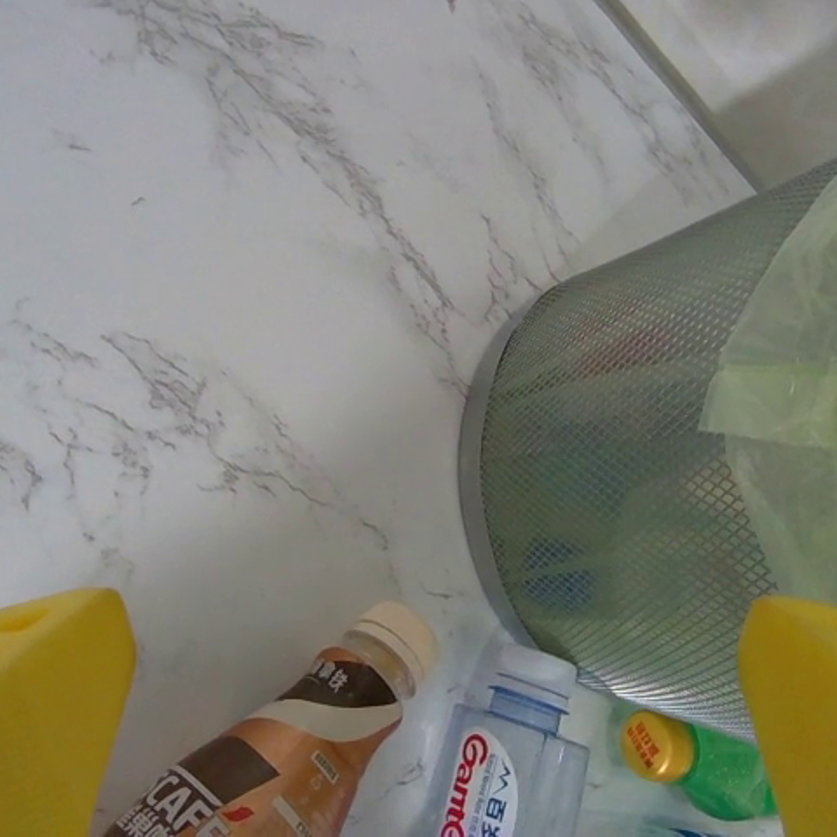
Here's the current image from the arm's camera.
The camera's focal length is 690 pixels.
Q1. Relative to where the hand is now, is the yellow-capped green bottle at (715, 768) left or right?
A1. Hmm, right.

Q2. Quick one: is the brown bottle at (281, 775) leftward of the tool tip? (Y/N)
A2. Y

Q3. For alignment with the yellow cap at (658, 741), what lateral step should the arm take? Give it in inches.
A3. 3.9 in right or so.

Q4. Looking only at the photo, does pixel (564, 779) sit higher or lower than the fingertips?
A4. In the photo, pixel (564, 779) appears lower than the fingertips.

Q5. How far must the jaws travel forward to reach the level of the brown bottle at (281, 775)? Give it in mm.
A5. Approx. 52 mm.

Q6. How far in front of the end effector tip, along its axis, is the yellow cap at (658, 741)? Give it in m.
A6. About 0.127 m.

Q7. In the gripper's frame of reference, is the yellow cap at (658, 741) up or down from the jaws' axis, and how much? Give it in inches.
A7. The TCP, moving up or down in the gripper's frame to center on the yellow cap at (658, 741), needs to go 8.1 in down.

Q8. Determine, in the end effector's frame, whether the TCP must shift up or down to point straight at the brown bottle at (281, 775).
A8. For pointing at the brown bottle at (281, 775), the required vertical shift in the end effector's frame is down.

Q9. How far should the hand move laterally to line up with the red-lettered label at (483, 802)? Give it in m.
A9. Roughly 0.018 m right for the red-lettered label at (483, 802).

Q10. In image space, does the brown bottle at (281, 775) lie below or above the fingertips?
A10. In the picture, the brown bottle at (281, 775) is below the fingertips.

